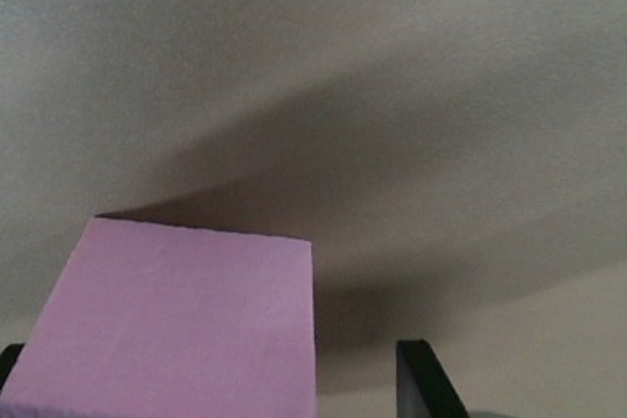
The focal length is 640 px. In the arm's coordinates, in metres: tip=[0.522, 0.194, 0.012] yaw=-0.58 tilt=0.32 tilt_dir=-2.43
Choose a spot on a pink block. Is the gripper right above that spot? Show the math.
Pink block: pixel (162, 386)
Where the gripper would land: (230, 303)
Error right in the image ≈ -0.005 m
Error up in the image ≈ 0.028 m (measured parallel to the ground, though from here the point appears below the landing spot)
Image right, in the arm's axes = (cos(yaw), sin(yaw)) = (cos(-0.58), sin(-0.58)) = (0.836, -0.548)
Image up, in the arm's axes = (-sin(yaw), cos(yaw)) = (0.548, 0.836)
Move = error right × image right + error up × image up = -0.005 × (0.836, -0.548) + 0.028 × (0.548, 0.836) = (0.011, 0.026) m
Target = tip + move = (0.522, 0.194) + (0.011, 0.026) = (0.533, 0.220) m
Distance to move = √(0.011² + 0.026²) = 0.028 m
Lined up (within 0.02 m)? 0.028 ≥ 0.02, so no
